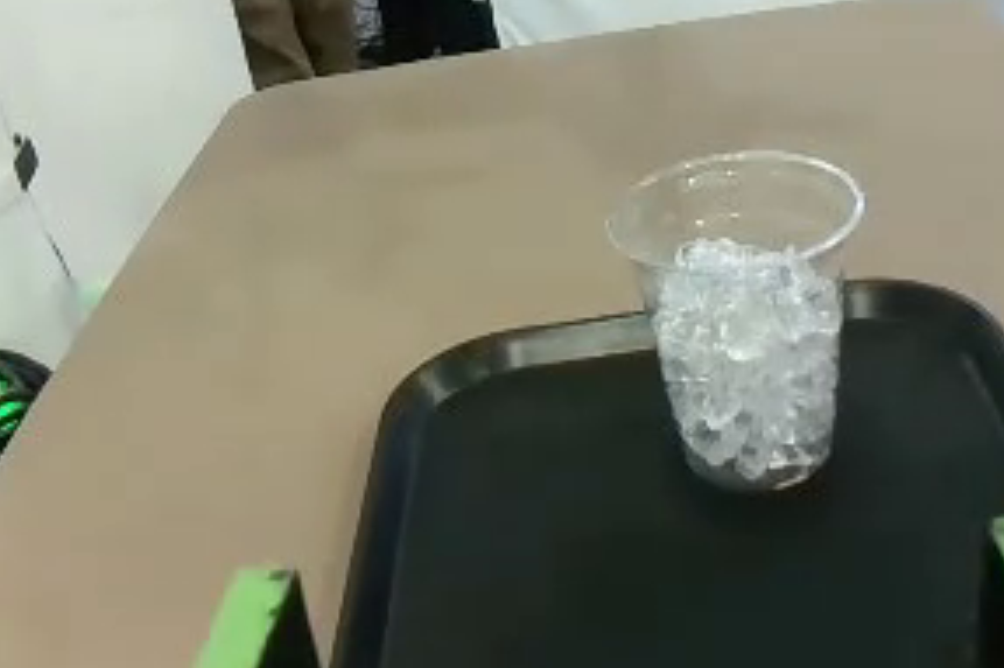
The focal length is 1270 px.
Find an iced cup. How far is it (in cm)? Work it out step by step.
Position in the image: (743, 323)
Opposite edges: (648, 306), (842, 331)
Size in the image = √((842 - 648)² + (331 - 306)²) = 196 px
Actual size ≈ 7.0 cm
Distance from the camera = focal length · actual size / size in the image = 1270 · 7.0 / 196 = 45.4 cm
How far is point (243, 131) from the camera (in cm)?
92.3
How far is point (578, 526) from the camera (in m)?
0.444
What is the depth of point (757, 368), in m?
0.425
